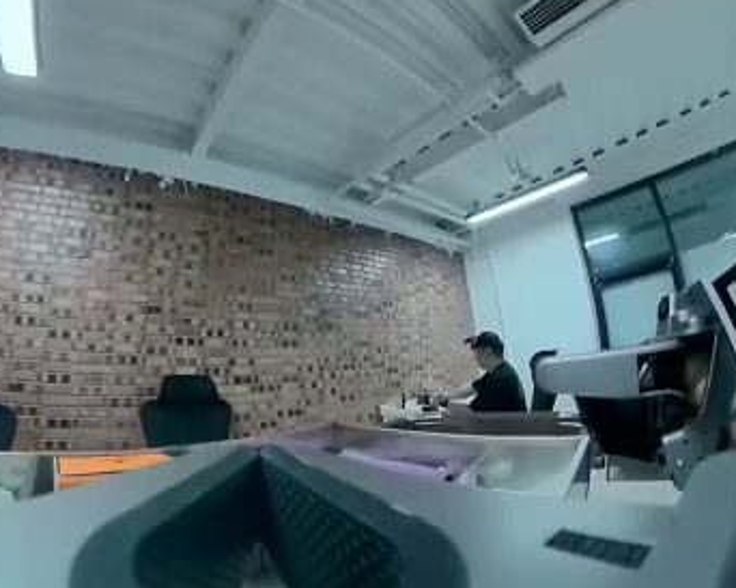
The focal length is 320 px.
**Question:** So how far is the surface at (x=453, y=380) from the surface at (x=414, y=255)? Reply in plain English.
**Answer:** The distance of the surface at (x=453, y=380) from the surface at (x=414, y=255) is about 2.09 m.

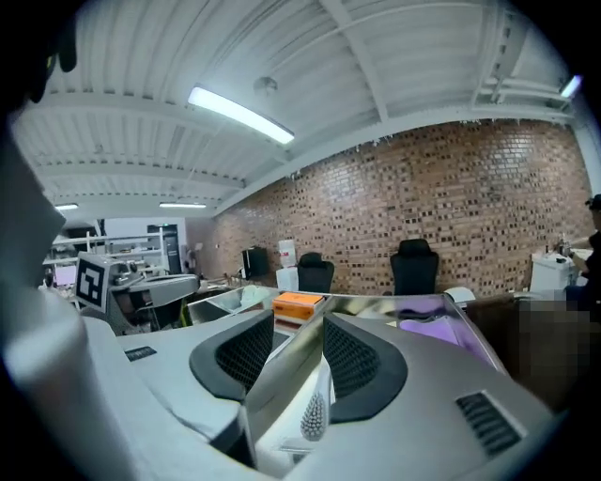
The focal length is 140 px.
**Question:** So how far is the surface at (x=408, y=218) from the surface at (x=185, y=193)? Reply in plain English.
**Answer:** The distance of the surface at (x=408, y=218) from the surface at (x=185, y=193) is about 7.14 m.

